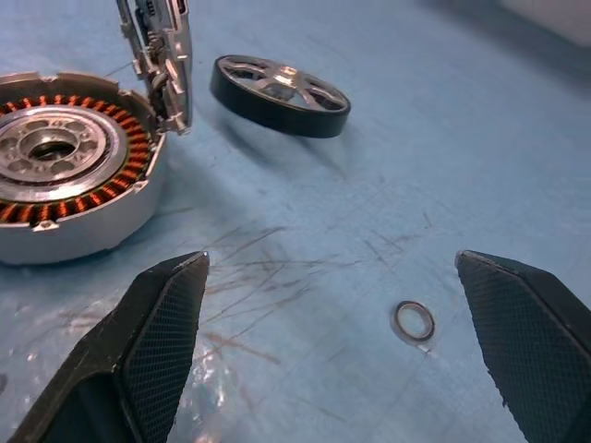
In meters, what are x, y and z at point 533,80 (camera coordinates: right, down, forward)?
(0.250, -0.147, 0.371)

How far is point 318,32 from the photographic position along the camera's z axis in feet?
1.068

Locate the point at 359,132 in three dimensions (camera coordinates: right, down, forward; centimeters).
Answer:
(4.7, -6.2, 24.8)

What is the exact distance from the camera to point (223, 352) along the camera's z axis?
143mm

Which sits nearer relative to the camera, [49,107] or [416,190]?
[49,107]

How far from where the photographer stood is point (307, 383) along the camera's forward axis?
0.467 feet

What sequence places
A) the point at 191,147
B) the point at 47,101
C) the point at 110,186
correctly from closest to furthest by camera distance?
the point at 110,186
the point at 47,101
the point at 191,147

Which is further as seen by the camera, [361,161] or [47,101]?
[361,161]

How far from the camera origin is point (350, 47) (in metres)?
0.321

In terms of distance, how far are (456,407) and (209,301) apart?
112 millimetres

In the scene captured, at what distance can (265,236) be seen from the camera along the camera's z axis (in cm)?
18.0

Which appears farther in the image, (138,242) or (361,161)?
(361,161)

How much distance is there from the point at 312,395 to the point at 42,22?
29.6 centimetres

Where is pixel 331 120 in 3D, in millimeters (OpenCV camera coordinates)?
(23, -57, 202)

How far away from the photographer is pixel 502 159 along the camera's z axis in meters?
0.267

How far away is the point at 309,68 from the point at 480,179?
0.498 feet

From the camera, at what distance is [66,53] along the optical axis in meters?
0.234

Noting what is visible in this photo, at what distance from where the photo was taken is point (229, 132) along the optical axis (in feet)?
0.725

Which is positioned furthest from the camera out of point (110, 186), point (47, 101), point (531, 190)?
point (531, 190)

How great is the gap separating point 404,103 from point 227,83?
154 mm

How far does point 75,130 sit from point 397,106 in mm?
219

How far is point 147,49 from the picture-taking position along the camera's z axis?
14.3 centimetres

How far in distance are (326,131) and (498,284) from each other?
14.1 cm
